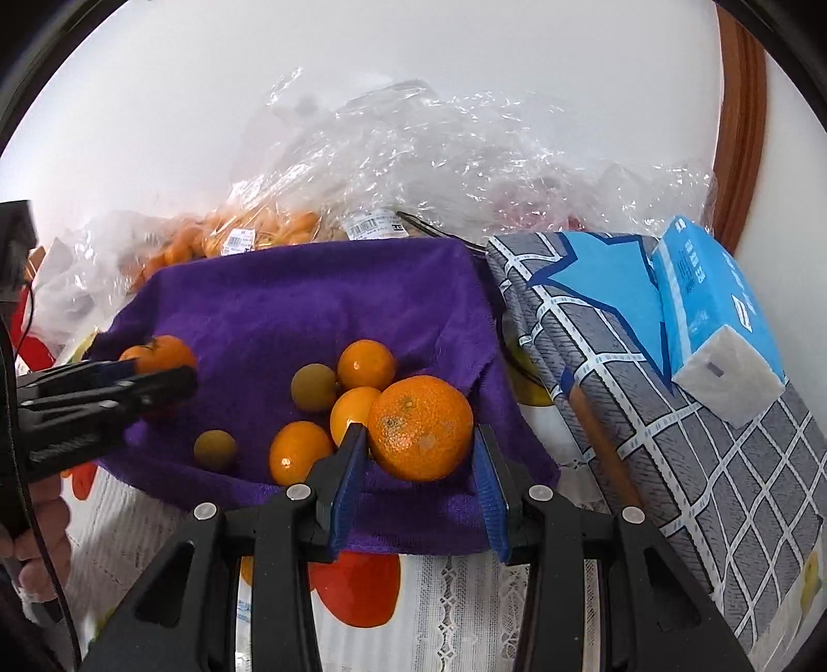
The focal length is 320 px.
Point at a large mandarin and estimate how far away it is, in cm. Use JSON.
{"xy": [420, 427], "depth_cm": 10.6}
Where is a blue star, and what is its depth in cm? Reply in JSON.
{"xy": [608, 274], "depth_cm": 19.9}
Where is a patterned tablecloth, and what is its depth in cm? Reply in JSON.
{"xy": [455, 595], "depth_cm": 11.0}
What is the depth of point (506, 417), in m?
0.137
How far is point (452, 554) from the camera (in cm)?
11.6
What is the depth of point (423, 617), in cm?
10.3
